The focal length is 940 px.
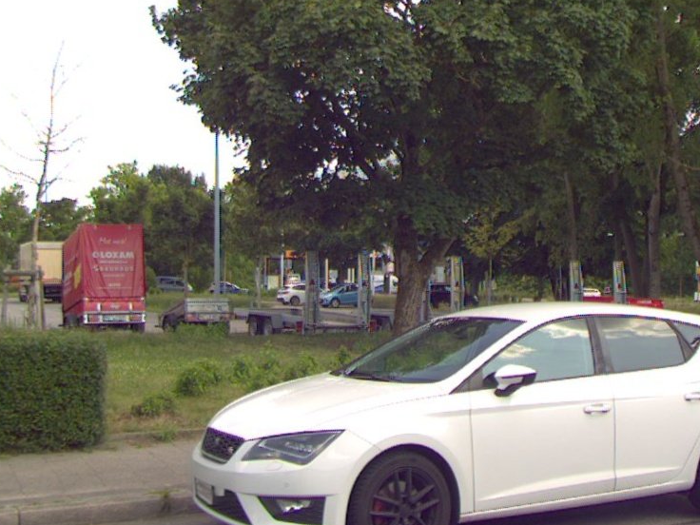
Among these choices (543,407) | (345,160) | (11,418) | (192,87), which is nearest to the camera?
(543,407)

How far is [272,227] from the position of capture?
3589 centimetres

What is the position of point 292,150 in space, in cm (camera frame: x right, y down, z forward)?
(-120, -223, 1949)

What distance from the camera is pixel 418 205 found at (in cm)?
1812

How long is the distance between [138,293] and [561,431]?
53.5 feet

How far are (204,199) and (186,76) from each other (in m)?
22.8

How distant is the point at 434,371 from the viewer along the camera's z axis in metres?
5.55

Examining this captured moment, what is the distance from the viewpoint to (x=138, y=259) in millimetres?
21013

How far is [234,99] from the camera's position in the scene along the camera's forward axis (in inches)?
751

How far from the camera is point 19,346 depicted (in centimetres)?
809

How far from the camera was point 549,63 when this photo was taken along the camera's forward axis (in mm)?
16079

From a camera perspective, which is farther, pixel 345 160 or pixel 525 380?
pixel 345 160

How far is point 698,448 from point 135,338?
45.9 ft

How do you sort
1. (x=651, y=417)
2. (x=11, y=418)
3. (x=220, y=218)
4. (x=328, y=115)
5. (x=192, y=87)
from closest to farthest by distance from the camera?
(x=651, y=417)
(x=11, y=418)
(x=328, y=115)
(x=192, y=87)
(x=220, y=218)

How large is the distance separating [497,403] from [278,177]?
529 inches

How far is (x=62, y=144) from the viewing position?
1214cm

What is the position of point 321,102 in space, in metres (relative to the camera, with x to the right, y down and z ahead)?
(-0.52, -2.88, 17.56)

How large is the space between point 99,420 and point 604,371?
482 centimetres

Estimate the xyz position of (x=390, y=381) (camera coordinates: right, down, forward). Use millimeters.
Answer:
(238, 686, 5591)

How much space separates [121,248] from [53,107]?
9.46m

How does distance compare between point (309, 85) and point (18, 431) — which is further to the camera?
point (309, 85)

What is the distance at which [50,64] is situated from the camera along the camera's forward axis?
12404 mm
